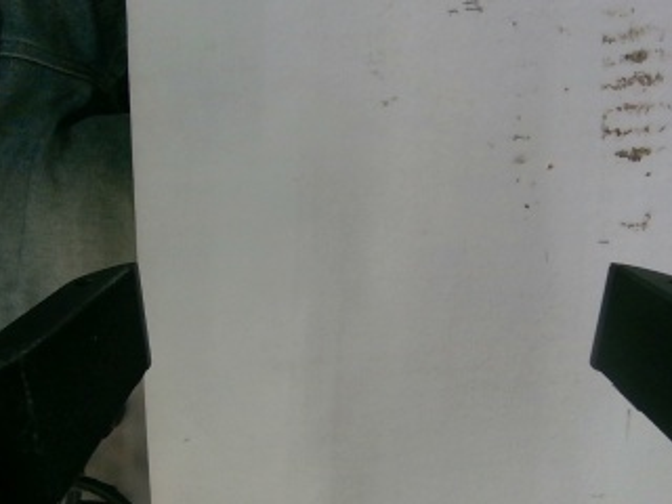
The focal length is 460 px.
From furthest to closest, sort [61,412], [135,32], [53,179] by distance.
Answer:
[53,179], [135,32], [61,412]

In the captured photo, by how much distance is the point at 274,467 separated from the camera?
0.22 metres

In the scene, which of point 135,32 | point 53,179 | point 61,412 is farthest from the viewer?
point 53,179

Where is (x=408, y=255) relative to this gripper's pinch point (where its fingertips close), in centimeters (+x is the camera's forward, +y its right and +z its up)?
(10.6, 2.8, 0.5)

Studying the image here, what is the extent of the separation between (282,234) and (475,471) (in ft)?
0.49

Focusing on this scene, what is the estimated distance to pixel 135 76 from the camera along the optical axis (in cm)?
21.1

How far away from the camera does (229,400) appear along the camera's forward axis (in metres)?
0.22

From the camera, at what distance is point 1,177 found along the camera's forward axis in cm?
29.4

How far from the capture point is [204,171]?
21.5cm

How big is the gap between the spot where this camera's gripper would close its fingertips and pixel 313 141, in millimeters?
119

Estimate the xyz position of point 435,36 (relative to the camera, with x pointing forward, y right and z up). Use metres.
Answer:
(0.213, 0.046, 0.101)

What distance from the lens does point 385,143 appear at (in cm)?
21.6

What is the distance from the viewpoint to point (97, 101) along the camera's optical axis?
354 mm

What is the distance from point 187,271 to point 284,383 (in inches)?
2.81

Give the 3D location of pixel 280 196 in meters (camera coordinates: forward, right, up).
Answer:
(0.216, -0.026, 0.026)

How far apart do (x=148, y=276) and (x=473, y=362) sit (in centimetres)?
16.3

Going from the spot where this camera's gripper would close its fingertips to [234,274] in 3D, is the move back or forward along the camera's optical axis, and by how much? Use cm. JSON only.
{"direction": "forward", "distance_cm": 10.6}

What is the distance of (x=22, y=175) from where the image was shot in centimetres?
29.8

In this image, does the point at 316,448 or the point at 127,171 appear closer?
the point at 316,448

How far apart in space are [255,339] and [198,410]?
46mm

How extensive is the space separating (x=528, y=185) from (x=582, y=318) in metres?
0.07

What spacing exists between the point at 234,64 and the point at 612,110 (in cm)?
17.9

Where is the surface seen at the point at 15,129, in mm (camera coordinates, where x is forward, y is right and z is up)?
(305, -219, 84)

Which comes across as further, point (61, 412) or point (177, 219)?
point (177, 219)

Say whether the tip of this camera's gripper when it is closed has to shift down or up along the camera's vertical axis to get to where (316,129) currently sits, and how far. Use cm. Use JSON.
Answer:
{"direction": "up", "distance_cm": 6.4}

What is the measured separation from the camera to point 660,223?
220mm
